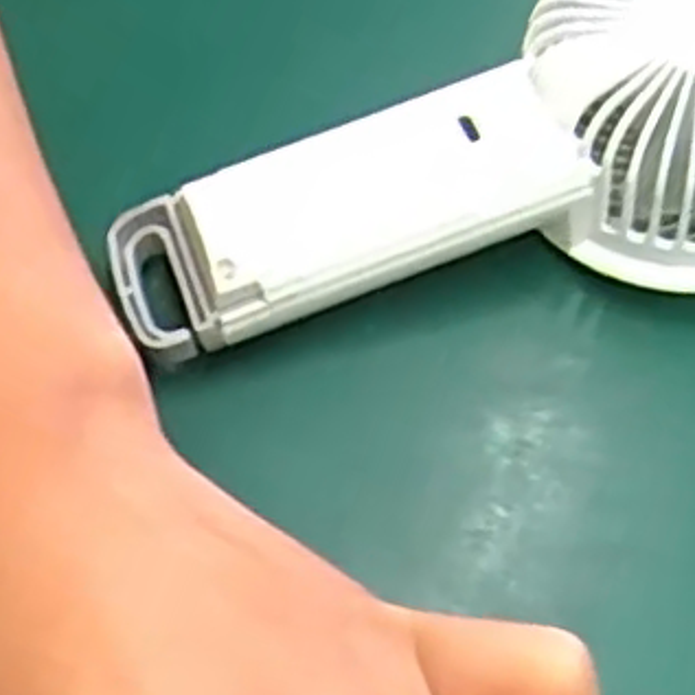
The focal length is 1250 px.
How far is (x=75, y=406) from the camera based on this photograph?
22.6cm

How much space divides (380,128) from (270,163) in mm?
27

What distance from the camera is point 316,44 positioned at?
70.3 centimetres

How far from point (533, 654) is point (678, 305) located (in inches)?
4.42

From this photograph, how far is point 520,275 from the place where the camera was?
292 millimetres

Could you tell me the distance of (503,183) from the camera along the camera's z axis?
0.924 ft

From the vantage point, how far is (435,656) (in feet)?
0.69

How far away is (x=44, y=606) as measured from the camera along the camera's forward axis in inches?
7.52

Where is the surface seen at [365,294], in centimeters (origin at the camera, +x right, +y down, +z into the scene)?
(0.4, -1.2, 28.5)

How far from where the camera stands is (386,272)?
0.28 m

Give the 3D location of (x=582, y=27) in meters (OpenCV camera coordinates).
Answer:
(0.053, -0.073, 0.285)

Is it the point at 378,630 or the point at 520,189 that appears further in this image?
the point at 520,189

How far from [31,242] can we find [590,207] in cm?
12.2

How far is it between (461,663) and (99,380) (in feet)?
0.28

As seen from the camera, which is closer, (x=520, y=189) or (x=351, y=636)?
(x=351, y=636)

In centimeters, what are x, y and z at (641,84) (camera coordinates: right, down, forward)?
(6.4, -5.7, 27.1)

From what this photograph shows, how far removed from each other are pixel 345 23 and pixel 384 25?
2.9cm

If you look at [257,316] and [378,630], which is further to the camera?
[257,316]

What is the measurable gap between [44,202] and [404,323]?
87 mm

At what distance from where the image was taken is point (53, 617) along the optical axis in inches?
7.46

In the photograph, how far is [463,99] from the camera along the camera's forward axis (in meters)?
0.28
